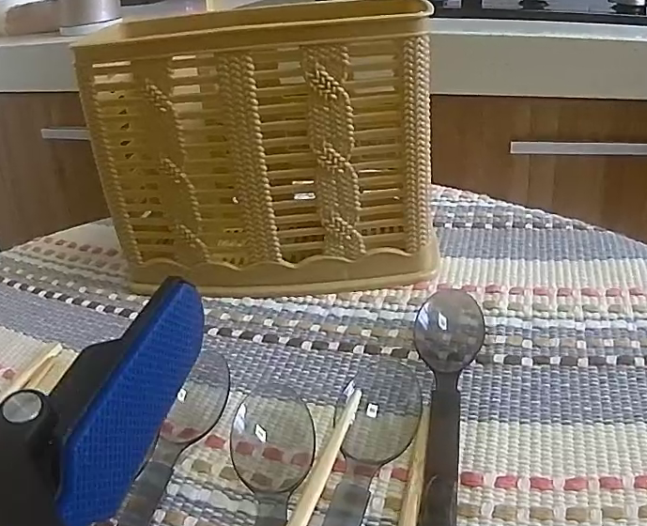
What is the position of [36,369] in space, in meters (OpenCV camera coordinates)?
(-0.154, 0.064, 0.280)

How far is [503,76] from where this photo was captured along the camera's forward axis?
1.371 ft

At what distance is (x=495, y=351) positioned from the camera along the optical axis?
26.4cm

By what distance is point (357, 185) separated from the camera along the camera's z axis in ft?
0.949

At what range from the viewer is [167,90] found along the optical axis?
26.7 centimetres

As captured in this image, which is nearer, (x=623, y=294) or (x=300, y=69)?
(x=300, y=69)

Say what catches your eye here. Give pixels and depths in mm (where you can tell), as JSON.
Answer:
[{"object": "clear spoons", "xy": [272, 443]}, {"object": "dark-handled spoon", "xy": [444, 420], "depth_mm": 232}]

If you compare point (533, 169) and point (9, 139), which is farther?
point (9, 139)

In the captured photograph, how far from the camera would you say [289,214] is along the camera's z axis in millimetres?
299

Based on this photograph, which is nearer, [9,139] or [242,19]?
[242,19]

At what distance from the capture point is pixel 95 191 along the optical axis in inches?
23.39

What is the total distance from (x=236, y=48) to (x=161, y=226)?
0.111 metres

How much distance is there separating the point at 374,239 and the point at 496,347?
87mm

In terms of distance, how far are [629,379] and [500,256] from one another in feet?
0.393

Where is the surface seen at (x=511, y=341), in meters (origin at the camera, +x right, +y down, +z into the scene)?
(0.088, 0.040, 0.267)

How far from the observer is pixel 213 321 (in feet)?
1.018

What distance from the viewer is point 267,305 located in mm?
317

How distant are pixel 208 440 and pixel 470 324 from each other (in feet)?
0.454
